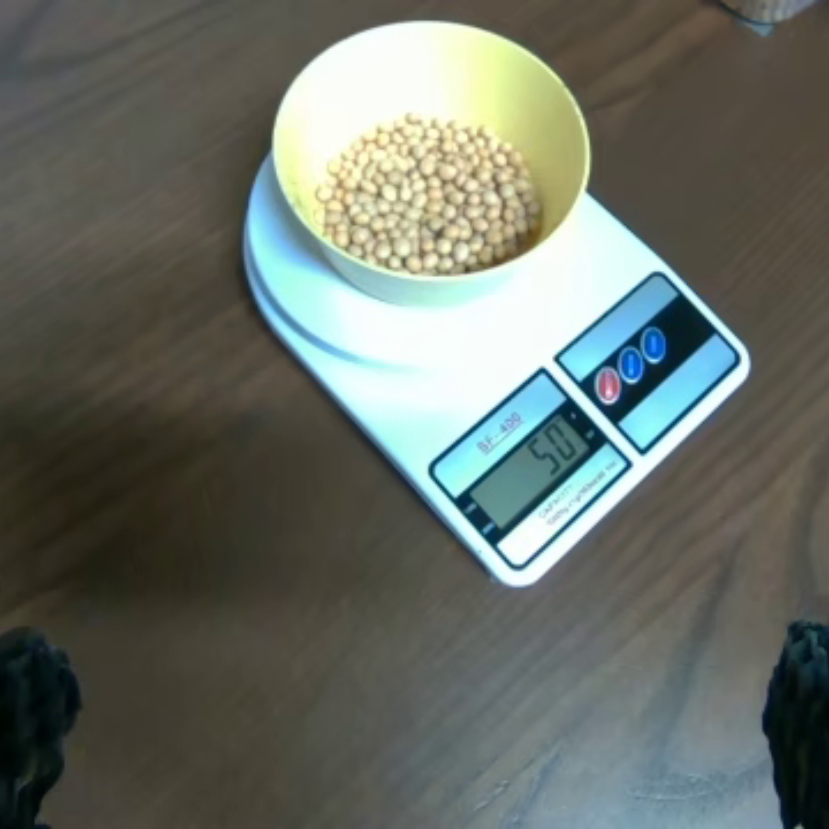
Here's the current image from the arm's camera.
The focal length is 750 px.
* **left-right and up-down from the gripper axis to the pale yellow bowl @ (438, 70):** 0 cm right; 6 cm up
* **the scale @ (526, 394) distance (gripper tips):** 22 cm
* **fingertips → the display:** 22 cm
* **end effector to the pale yellow bowl axial:** 27 cm
